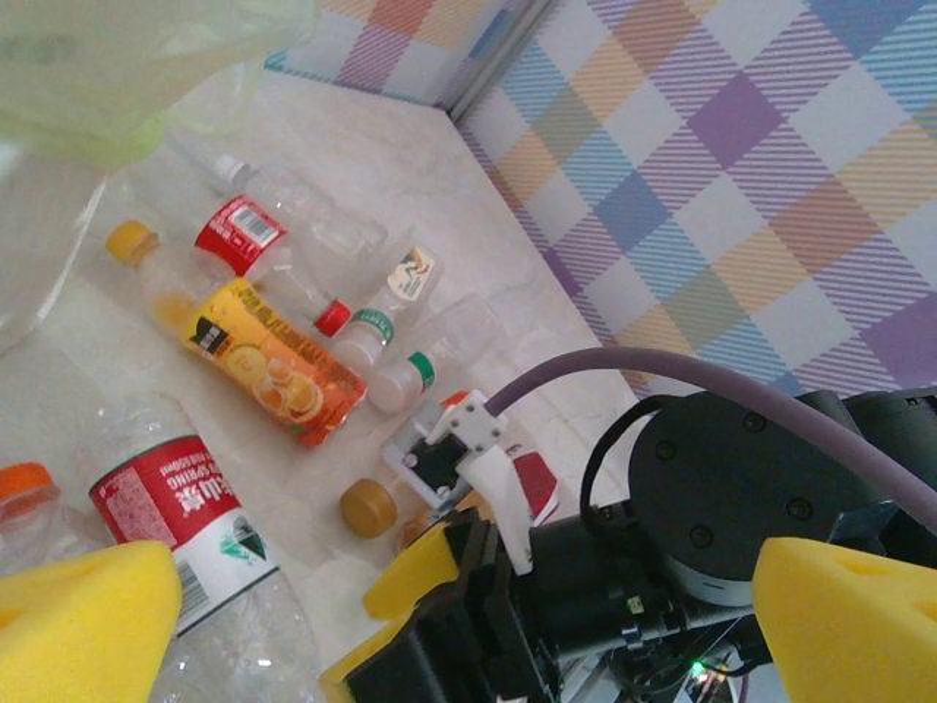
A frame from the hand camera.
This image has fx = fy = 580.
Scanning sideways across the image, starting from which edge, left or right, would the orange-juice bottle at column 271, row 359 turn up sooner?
Left.
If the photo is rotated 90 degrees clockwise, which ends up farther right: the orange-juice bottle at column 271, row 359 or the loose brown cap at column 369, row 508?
The orange-juice bottle.
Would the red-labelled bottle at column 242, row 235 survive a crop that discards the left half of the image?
No.
